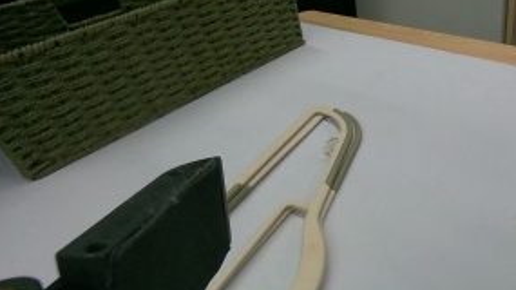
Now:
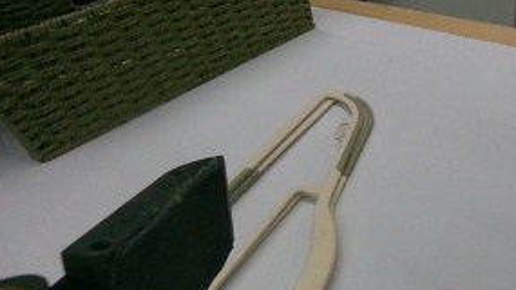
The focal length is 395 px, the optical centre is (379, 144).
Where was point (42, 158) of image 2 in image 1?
[33, 176]
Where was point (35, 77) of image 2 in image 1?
[27, 96]
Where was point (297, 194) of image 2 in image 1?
[287, 209]
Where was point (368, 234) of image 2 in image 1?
[356, 247]
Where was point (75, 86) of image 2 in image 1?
[67, 104]
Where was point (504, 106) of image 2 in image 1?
[488, 119]
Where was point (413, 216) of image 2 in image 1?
[400, 228]
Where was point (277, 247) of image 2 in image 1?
[268, 261]
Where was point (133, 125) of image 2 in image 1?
[124, 142]
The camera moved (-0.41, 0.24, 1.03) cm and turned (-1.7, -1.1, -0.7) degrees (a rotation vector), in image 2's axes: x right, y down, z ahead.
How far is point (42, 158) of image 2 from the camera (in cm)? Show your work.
Same point in image 1: (33, 176)
Lens distortion: small
Corrected for the turn = (33, 176) rotated by (1.7, 1.1, 0.7) degrees = (46, 160)
Shift in x = 46 - 42 = 4 px, too small to triangulate
Depth by eye ~ 38.8 cm
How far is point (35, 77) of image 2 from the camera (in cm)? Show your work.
Same point in image 1: (27, 96)
Lens distortion: small
Corrected for the turn = (27, 96) rotated by (1.7, 1.1, 0.7) degrees = (40, 81)
Shift in x = 40 - 35 = 5 px, too small to triangulate
Depth by eye ~ 36.5 cm
